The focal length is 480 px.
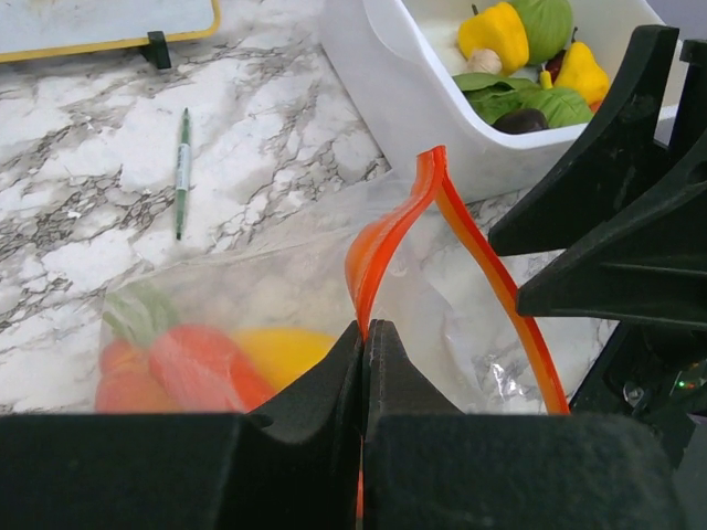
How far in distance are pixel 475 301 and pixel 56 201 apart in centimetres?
36.4

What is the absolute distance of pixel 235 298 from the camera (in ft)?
1.275

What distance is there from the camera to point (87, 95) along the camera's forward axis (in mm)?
428

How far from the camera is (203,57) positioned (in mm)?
489

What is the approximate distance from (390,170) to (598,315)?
341 mm

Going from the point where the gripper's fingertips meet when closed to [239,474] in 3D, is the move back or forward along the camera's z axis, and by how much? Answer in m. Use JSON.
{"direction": "back", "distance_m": 0.113}

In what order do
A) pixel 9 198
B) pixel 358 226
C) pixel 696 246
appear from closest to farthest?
pixel 696 246, pixel 9 198, pixel 358 226

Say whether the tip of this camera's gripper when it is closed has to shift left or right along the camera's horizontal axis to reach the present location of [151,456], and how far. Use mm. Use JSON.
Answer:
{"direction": "left", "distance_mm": 19}

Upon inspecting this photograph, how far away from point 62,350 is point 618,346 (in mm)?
505

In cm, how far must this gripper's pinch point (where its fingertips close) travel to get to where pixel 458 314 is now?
31.9

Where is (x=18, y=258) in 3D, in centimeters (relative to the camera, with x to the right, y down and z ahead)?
(-23.4, -0.4, 35.2)

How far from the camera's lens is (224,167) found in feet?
1.446

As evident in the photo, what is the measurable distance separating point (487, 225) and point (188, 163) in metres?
0.306

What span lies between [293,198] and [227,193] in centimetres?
5.9

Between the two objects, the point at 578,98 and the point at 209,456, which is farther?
the point at 578,98

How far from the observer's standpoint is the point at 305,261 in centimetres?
42.4

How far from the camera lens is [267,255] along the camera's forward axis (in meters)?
0.415

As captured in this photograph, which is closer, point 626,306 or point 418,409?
point 418,409

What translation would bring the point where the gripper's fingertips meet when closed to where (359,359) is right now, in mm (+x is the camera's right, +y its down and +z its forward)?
(-3, 2, -36)

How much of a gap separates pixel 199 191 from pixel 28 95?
15.4 centimetres

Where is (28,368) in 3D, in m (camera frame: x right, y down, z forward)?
(-0.210, 0.067, 0.324)

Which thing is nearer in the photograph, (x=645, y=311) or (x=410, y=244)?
(x=645, y=311)

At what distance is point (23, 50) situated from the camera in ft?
1.296

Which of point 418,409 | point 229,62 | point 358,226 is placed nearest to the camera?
point 418,409

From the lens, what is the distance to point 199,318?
0.373 metres

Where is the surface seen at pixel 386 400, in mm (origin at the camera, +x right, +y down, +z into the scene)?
(6, 24, 85)

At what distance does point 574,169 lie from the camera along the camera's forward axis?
0.213 meters
